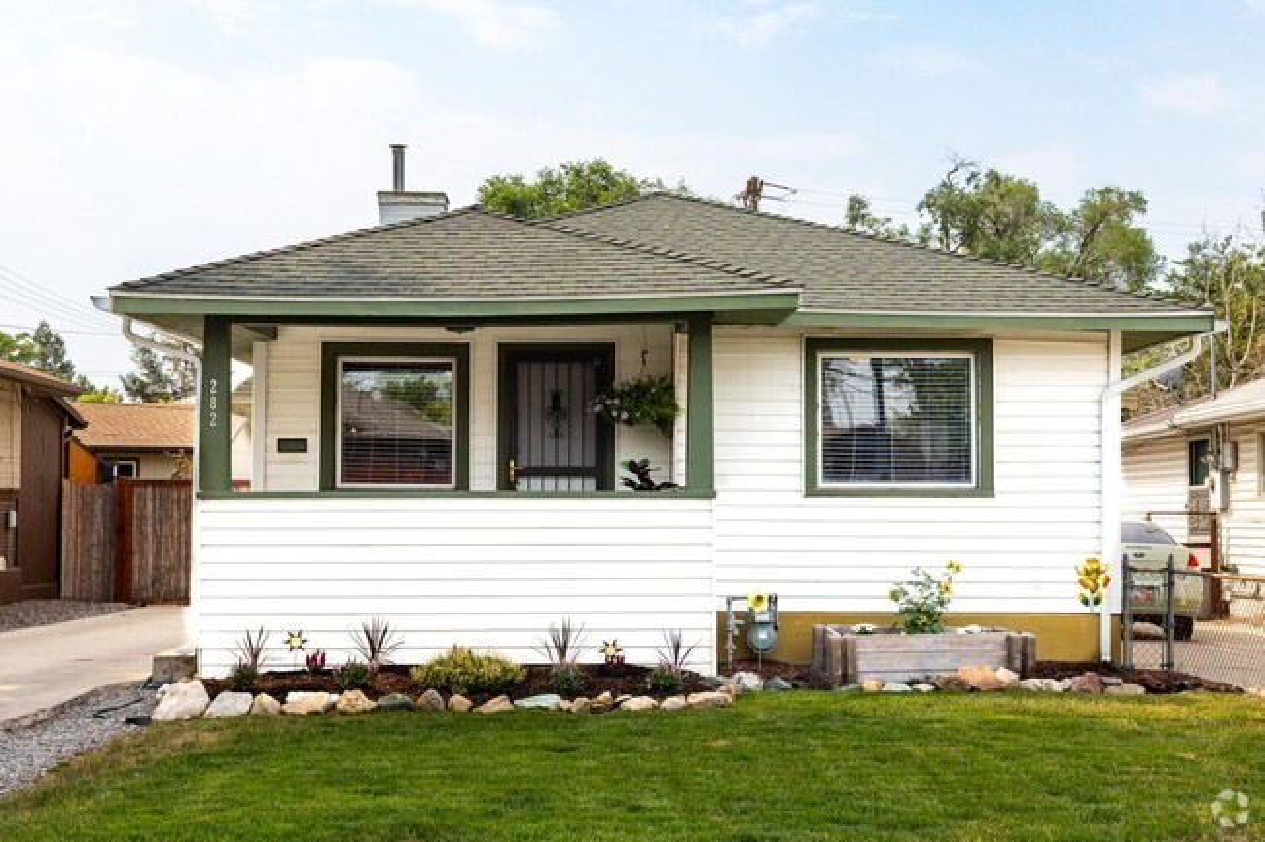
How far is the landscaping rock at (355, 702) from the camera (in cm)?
846.1
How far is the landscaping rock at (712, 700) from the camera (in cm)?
850.8
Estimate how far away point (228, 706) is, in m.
8.500
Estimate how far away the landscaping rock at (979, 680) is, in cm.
924.2
